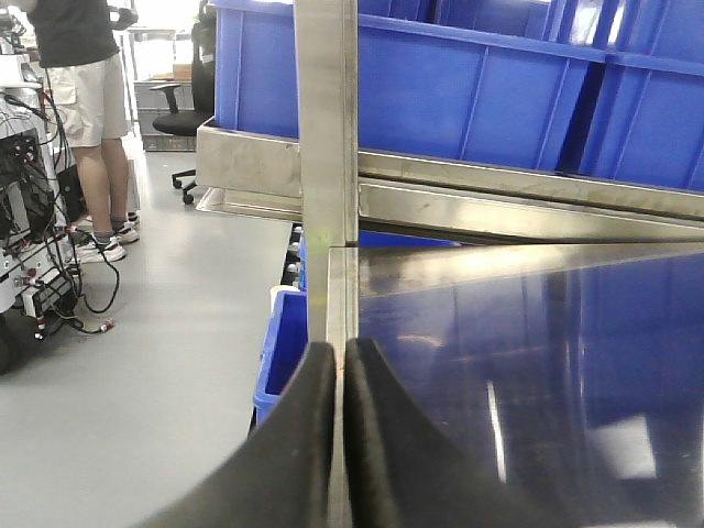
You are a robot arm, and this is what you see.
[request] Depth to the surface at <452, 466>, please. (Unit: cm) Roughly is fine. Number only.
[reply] 7
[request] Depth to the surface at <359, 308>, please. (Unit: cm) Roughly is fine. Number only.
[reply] 50
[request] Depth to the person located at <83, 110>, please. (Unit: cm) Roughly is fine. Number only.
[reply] 242
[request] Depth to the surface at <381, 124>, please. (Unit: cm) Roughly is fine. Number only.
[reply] 70
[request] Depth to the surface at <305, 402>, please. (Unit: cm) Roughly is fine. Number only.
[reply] 9
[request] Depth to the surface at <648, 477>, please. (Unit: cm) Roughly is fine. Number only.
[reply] 31
